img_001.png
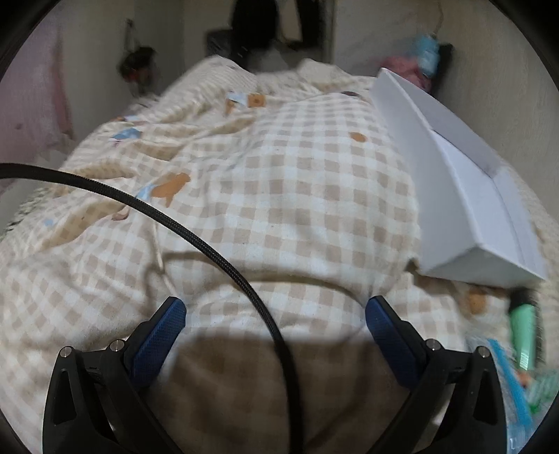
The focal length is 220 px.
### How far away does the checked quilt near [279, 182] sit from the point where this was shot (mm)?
113

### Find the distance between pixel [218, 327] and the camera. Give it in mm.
85

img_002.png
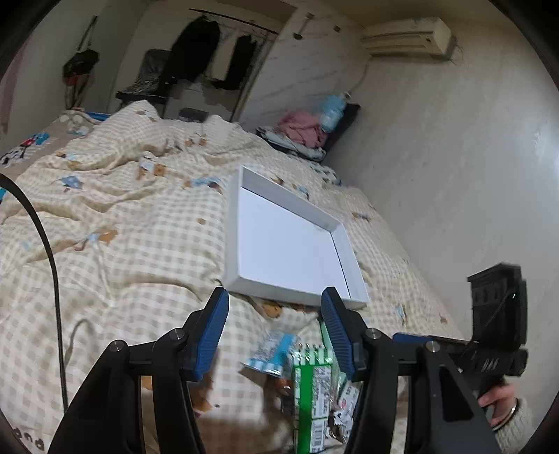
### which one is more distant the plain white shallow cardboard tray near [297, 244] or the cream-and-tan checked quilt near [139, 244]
plain white shallow cardboard tray

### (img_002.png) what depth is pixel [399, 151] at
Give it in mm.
948

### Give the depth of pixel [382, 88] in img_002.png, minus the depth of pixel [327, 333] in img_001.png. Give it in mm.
1005

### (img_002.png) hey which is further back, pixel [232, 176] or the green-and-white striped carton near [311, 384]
pixel [232, 176]

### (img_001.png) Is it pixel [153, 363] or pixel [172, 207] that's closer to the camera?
pixel [153, 363]

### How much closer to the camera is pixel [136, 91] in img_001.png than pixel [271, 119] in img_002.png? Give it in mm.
634

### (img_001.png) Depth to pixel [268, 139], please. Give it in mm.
137

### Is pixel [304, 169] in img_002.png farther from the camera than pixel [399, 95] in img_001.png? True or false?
true

